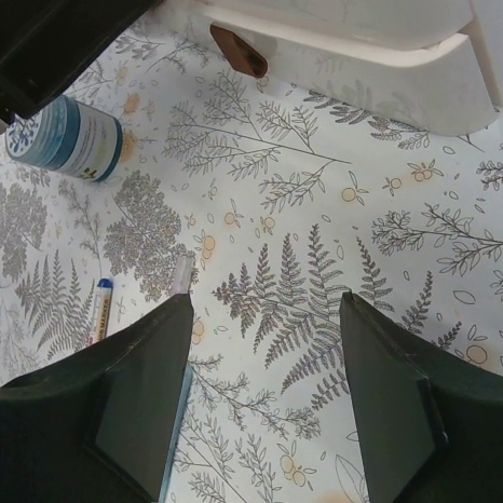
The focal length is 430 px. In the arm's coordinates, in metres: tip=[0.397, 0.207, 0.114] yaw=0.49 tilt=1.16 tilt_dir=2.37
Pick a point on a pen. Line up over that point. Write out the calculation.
Pen: pixel (104, 286)
Going straight down, the gripper lands at: (369, 312)
Gap right in the picture ≈ -0.226 m
Gap up in the picture ≈ 0.025 m
Picture right, in the arm's axes = (cos(yaw), sin(yaw)) = (cos(0.49), sin(0.49)) = (0.882, 0.471)
Picture up, in the arm's axes = (-sin(yaw), cos(yaw)) = (-0.471, 0.882)
Move = gap right × picture right + gap up × picture up = -0.226 × (0.882, 0.471) + 0.025 × (-0.471, 0.882) = (-0.211, -0.084) m
New position = tip + move = (0.397, 0.207) + (-0.211, -0.084) = (0.186, 0.123) m
Distance to move = √((-0.211)² + (-0.084)²) = 0.227 m
Lined up to begin with (within 0.02 m)? 0.227 ≥ 0.02, so no
